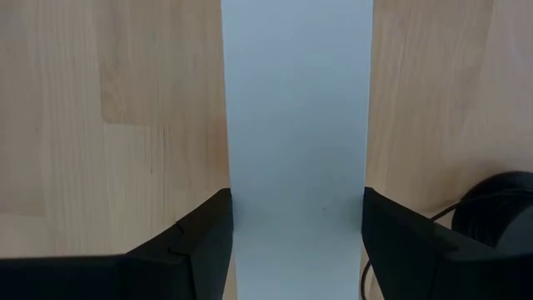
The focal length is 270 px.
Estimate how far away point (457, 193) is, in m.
0.166
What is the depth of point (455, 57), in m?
0.152
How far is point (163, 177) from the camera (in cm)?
16.7
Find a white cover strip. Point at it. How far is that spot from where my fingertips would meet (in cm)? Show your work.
Where the fingertips would meet: pixel (293, 197), depth ≈ 10.9 cm
White cover strip: pixel (296, 41), depth ≈ 8.9 cm
Forward = object depth - fingertip depth = 8.9 - 10.9 = -2.0 cm
Right of the fingertips ≈ -0.1 cm
Down from the fingertips ≈ -5.5 cm
Straight-line distance = sqrt(forward^2 + right^2 + down^2) = sqrt((-2.0)^2 + (-0.1)^2 + (-5.5)^2) = 5.9 cm
